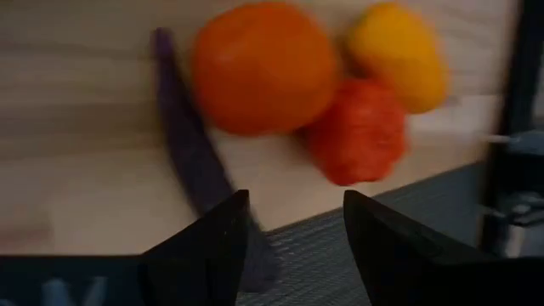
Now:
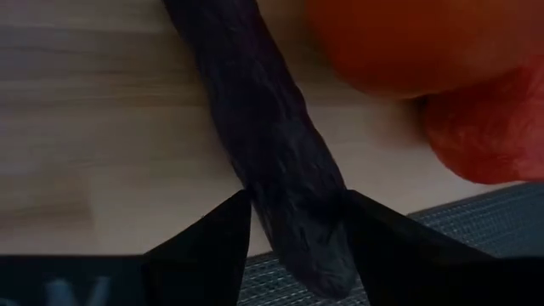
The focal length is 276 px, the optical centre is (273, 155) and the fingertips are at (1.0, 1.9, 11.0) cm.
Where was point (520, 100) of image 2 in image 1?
[347, 129]
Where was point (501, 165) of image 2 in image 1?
[346, 172]
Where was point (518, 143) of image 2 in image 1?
[352, 157]
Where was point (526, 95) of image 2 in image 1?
[350, 126]
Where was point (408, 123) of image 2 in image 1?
[296, 148]
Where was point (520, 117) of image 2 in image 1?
[350, 141]
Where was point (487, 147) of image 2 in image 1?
[337, 161]
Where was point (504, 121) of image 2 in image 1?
[342, 144]
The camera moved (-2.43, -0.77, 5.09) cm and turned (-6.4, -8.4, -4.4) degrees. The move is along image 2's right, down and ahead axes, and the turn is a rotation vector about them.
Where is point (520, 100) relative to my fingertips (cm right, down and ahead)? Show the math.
In image 1: (347, 129)
Lens distortion: small
Without the rotation = (347, 129) rotated by (6.4, 8.4, 4.4) degrees = (397, 103)
Parallax in x = 397 - 520 = -123 px
Pixels from centre = 397 - 273 = 124 px
Depth = (focal length · move right - pixels from centre · move ahead) / parallax = (276 · (-2.43) - 124 · 5.09) / (-123) = (-670.68 - 631.16) / (-123) = -1301.84 / (-123) = 10.6 cm
Right of the camera = (x - centre x) · depth / focal length = (520 - 273) · 10.6 / 276 = 9.5 cm
Down from the camera = (y - centre y) · depth / focal length = (100 - 155) · 10.6 / 276 = -2.1 cm
Offset = (right, down, depth) - fingertips = (9.5, -2.1, 10.6) - (1.0, 1.9, 11.0) = (8.5, -4.0, -0.4) cm
Would closing now pinch that exact spot? no
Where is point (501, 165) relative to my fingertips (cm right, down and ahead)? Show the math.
In image 1: (346, 172)
Lens distortion: small
Without the rotation = (346, 172) rotated by (6.4, 8.4, 4.4) degrees = (391, 149)
Parallax in x = 391 - 501 = -110 px
Pixels from centre = 391 - 273 = 118 px
Depth = (focal length · move right - pixels from centre · move ahead) / parallax = (276 · (-2.43) - 118 · 5.09) / (-110) = (-670.68 - 600.62) / (-110) = -1271.3 / (-110) = 11.6 cm
Right of the camera = (x - centre x) · depth / focal length = (501 - 273) · 11.6 / 276 = 9.6 cm
Down from the camera = (y - centre y) · depth / focal length = (165 - 155) · 11.6 / 276 = 0.4 cm
Offset = (right, down, depth) - fingertips = (9.6, 0.4, 11.6) - (1.0, 1.9, 11.0) = (8.6, -1.5, 0.6) cm
Would closing now pinch that exact spot? no
